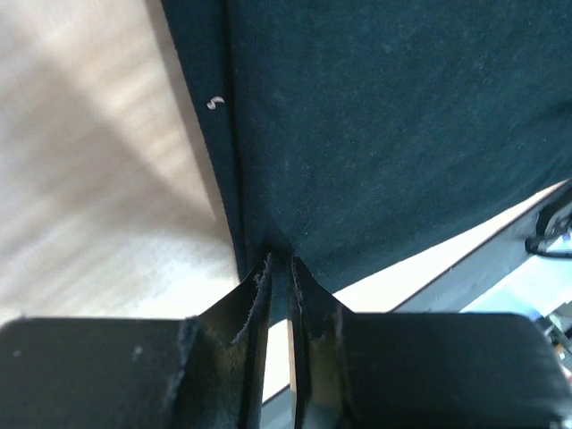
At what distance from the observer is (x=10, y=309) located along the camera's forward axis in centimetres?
10.6

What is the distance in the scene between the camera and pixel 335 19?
0.313ft

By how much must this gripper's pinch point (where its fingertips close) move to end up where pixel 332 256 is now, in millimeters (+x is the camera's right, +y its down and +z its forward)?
(25, 2, 22)

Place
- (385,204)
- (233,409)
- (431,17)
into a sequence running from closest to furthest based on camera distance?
1. (233,409)
2. (431,17)
3. (385,204)

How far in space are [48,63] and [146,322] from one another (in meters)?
0.068

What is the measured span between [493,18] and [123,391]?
153 mm

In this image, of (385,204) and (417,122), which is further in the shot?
(385,204)

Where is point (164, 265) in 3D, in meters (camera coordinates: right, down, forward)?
(-0.044, 0.018, 0.125)

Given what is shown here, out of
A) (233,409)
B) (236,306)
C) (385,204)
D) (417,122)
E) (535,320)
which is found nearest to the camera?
(233,409)

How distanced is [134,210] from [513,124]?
0.578ft

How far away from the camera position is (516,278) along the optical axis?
37.9cm

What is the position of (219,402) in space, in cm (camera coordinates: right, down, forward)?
(-0.9, 2.6, 4.8)

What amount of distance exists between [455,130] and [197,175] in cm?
11.3

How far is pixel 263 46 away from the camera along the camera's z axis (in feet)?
0.297

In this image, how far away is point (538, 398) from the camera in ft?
0.097

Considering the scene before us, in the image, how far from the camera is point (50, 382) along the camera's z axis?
0.030 meters

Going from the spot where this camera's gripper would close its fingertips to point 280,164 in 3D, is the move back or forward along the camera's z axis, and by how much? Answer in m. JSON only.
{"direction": "back", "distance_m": 0.031}

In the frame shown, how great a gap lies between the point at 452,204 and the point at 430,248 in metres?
0.040

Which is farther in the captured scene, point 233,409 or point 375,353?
point 233,409

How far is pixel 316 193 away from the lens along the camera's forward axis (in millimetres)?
136

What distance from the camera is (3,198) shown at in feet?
0.278

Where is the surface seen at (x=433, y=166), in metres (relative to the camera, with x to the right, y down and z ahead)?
(0.068, -0.023, 0.162)

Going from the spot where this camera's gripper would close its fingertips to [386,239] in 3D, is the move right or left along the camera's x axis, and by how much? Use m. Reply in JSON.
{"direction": "right", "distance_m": 0.057}

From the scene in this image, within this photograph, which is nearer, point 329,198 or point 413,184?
point 329,198

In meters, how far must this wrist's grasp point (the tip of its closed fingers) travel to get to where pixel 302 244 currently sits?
0.012

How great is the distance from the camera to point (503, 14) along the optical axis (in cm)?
12.3
